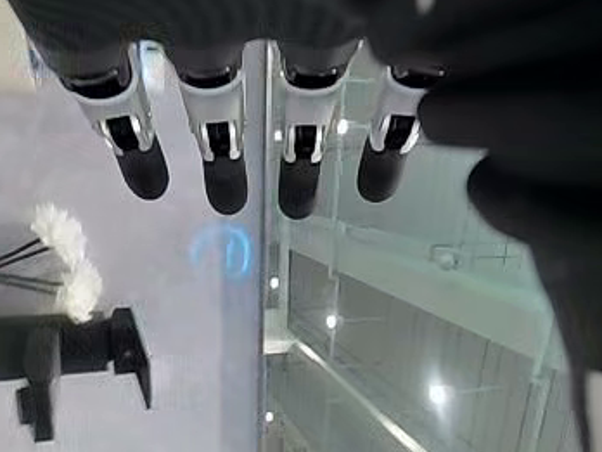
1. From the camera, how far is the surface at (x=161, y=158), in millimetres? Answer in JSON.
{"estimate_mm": 177}
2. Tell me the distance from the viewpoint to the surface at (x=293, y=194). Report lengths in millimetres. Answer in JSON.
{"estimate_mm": 205}
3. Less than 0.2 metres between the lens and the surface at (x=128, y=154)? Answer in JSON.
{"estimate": true}
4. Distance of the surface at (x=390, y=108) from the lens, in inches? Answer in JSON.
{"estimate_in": 6.5}
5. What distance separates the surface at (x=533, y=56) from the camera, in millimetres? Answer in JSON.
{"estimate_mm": 69}
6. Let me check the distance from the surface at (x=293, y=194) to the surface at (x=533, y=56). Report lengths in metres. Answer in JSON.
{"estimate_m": 0.140}
